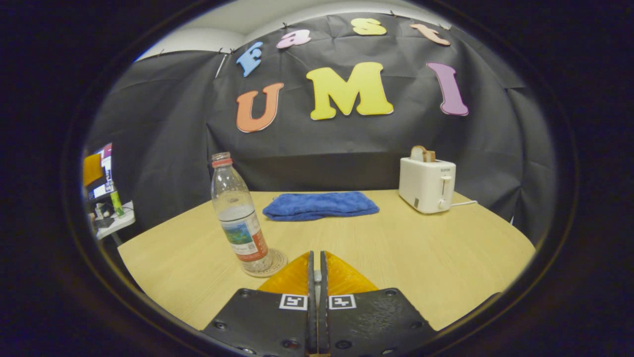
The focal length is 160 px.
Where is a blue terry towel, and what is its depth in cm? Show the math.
Position in the image: (293, 206)
Opposite edges: (264, 208), (374, 204)
Size in pixels = sqrt((374 - 264)^2 + (208 - 204)^2) = 110 px
Real size ≈ 34.4 cm
Depth = focal length * real size / size in pixels = 160 * 34.4 / 110 = 50.0 cm
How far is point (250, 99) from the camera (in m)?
0.722
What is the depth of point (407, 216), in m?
0.398
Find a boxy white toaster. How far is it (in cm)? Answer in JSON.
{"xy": [428, 177], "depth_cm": 36.3}
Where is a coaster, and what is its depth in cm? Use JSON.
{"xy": [278, 257], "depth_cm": 26.9}
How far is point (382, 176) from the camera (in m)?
0.628
